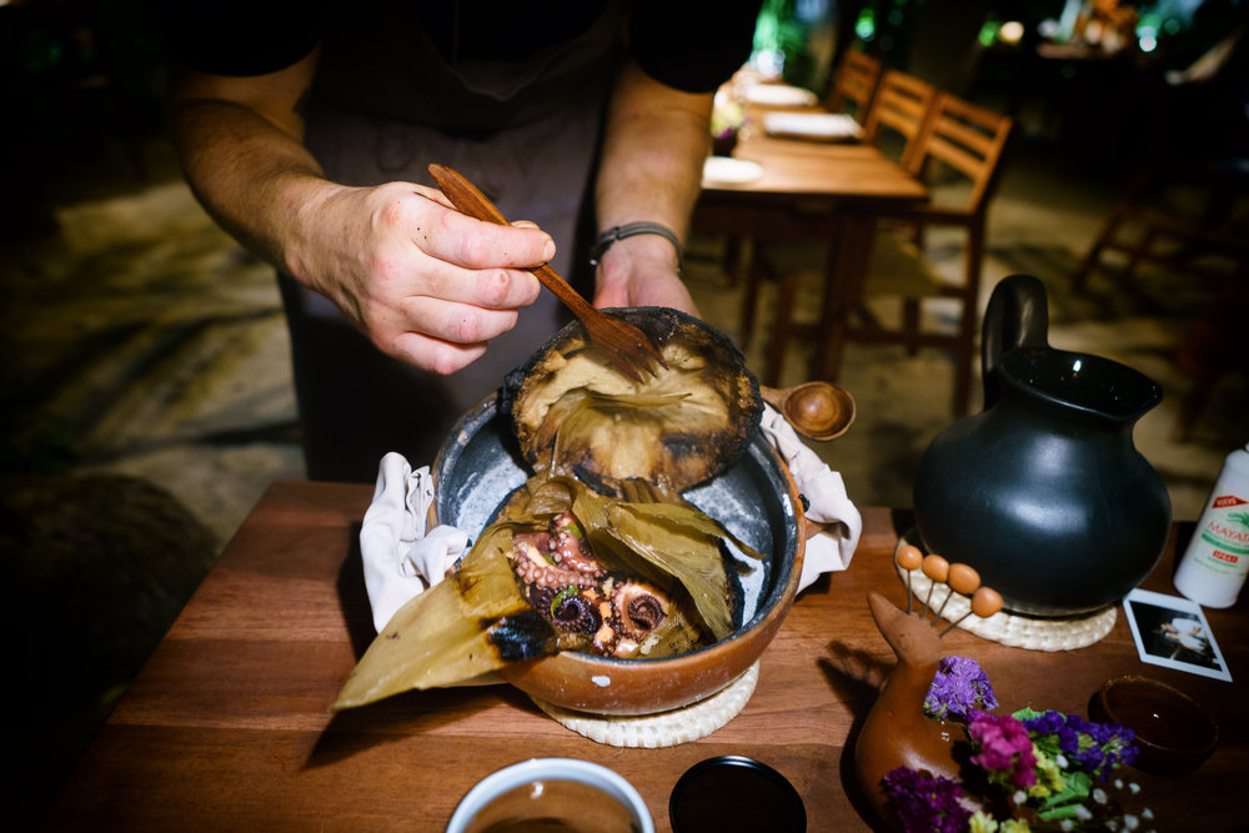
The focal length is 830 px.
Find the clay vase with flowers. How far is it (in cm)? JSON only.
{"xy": [912, 683], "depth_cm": 49.9}
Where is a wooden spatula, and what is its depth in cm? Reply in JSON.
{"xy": [590, 317], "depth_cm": 57.1}
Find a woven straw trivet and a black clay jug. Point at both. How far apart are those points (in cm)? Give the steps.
Woven straw trivet: pixel (660, 722), depth ≈ 54.9 cm
Black clay jug: pixel (1044, 470), depth ≈ 58.7 cm
Difference across the image ≈ 31.9 cm
Depth difference = 58.7 - 54.9 = 3.8 cm
Total distance = √(difference across the image² + depth difference²) = √(31.9² + 3.8²) = 32.1 cm
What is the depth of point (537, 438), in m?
0.636
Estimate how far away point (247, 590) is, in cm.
65.7
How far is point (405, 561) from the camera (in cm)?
54.4
